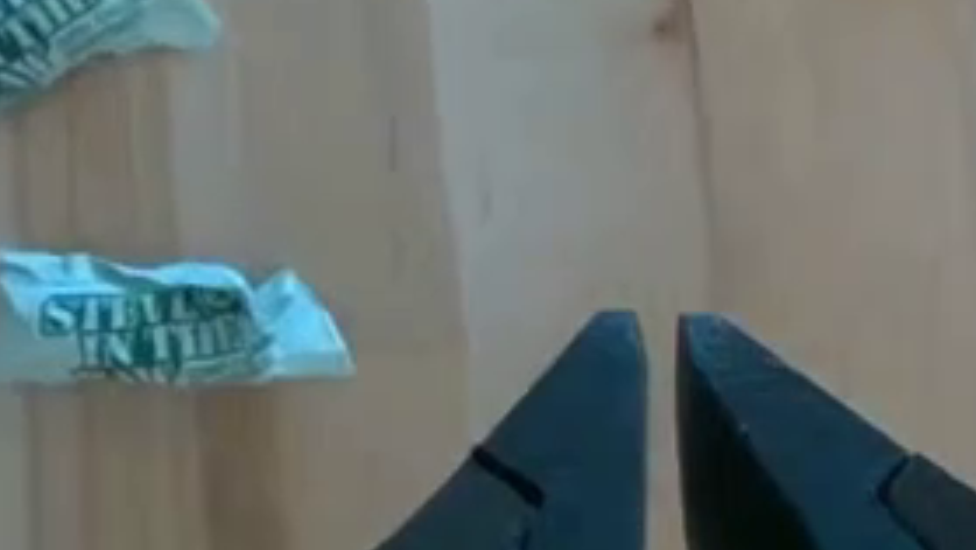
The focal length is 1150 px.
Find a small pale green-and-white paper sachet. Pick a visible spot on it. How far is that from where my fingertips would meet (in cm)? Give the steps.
Where the fingertips would meet: at (684, 375), depth ≈ 10.9 cm
Small pale green-and-white paper sachet: at (103, 320), depth ≈ 17.3 cm
Forward = object depth - fingertip depth = 17.3 - 10.9 = 6.4 cm
Right of the fingertips ≈ -8.2 cm
Down from the fingertips ≈ 0.3 cm
Distance = √(forward² + right² + down²) = √(6.4² + (-8.2)² + 0.3²) = 10.4 cm
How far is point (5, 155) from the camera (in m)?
0.185
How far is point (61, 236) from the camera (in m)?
0.184
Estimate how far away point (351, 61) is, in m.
0.192
